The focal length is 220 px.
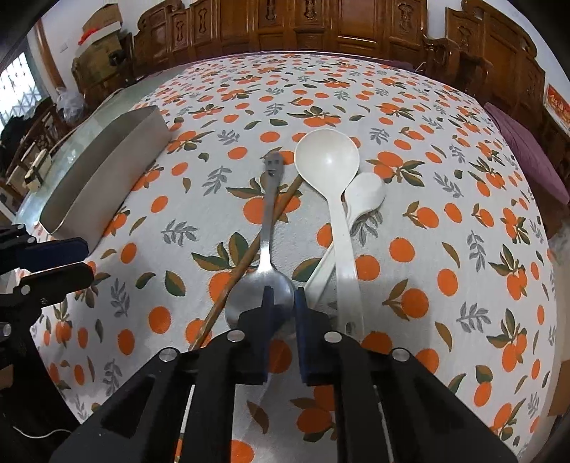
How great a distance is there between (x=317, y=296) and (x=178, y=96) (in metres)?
0.469

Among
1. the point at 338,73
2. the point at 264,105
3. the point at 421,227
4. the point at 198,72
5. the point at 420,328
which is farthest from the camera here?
the point at 198,72

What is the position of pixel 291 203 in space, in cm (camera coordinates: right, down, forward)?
(0.6, -2.9, 17.3)

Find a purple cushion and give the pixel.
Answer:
[527,150]

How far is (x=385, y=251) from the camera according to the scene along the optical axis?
0.145 metres

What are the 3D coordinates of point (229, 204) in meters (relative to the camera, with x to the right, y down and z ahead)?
(-0.045, -0.030, 0.180)

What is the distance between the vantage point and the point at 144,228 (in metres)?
0.178

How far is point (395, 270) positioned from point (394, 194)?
0.071m

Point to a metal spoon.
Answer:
[262,281]

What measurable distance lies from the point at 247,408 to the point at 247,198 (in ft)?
0.519

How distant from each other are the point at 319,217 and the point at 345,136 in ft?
0.260

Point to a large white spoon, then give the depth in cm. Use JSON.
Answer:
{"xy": [331, 171], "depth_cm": 17.0}

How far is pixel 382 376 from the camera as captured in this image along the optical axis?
0.061 metres

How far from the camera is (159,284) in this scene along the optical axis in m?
0.149

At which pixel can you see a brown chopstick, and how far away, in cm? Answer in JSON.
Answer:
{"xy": [249, 256], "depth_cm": 15.4}

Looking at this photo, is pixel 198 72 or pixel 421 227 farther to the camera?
pixel 198 72

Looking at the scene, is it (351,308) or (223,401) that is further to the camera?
(351,308)

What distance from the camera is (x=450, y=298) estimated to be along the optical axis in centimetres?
12.1

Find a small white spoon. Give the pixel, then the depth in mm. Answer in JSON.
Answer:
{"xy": [367, 194], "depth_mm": 155}

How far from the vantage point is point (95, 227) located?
170 millimetres

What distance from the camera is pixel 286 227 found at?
163 mm

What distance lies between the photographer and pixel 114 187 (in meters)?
0.184
